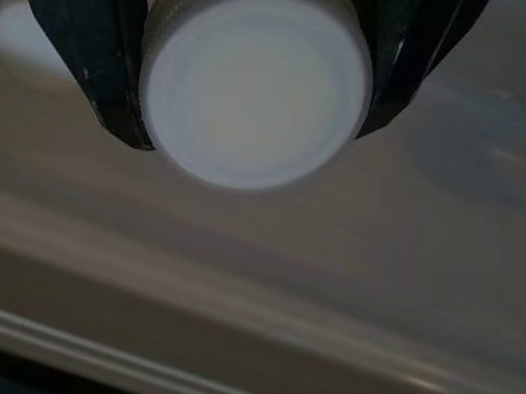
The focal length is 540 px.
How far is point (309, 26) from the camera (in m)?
0.074
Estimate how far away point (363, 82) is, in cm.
7.8
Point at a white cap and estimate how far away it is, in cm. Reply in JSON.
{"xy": [252, 86], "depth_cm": 7.9}
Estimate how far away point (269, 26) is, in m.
0.075
